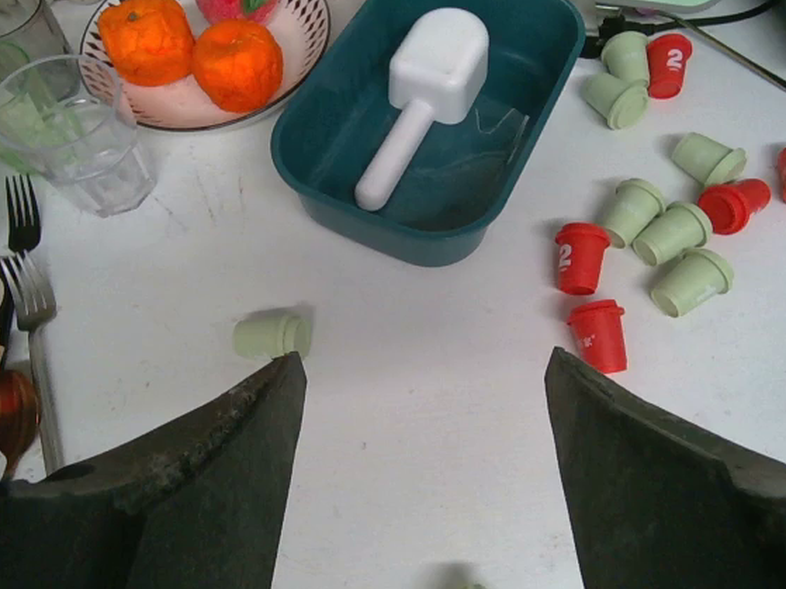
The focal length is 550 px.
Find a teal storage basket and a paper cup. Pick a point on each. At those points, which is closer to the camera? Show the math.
Teal storage basket: at (460, 179), depth ≈ 41.8 cm
Paper cup: at (703, 274), depth ≈ 34.7 cm
Depths: 34.7 < 41.8
Closer to the camera: paper cup
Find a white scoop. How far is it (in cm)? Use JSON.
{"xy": [437, 66], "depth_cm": 41.0}
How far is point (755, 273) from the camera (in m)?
0.379
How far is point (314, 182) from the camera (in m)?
0.415
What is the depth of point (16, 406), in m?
0.343
